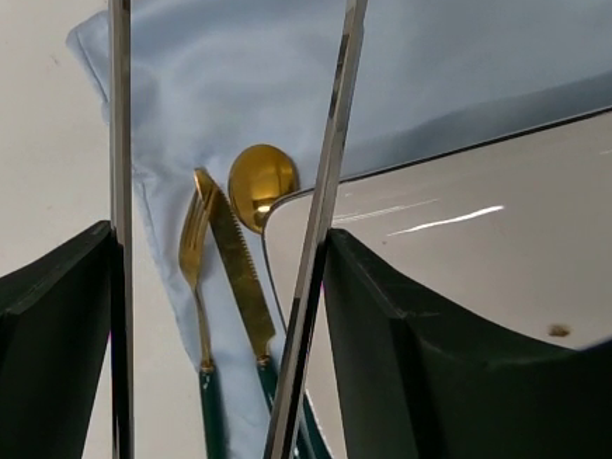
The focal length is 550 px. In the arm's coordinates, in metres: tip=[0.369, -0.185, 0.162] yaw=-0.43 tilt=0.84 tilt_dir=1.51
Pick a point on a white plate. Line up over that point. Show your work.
White plate: pixel (548, 226)
Where the gripper would land: (337, 178)
Offset right in the picture ≈ 0.095 m
Offset up in the picture ≈ -0.015 m
Picture right, in the arm's axes = (cos(yaw), sin(yaw)) = (cos(-0.43), sin(-0.43)) = (0.909, -0.417)
Picture up, in the arm's axes = (-sin(yaw), cos(yaw)) = (0.417, 0.909)
Move = offset right × picture right + offset up × picture up = 0.095 × (0.909, -0.417) + (-0.015) × (0.417, 0.909) = (0.080, -0.053) m
Target = tip + move = (0.369, -0.185) + (0.080, -0.053) = (0.449, -0.238) m
Length of the move = √(0.080² + (-0.053)²) = 0.096 m
Already lined up (within 0.02 m)? 0.096 ≥ 0.02, so no
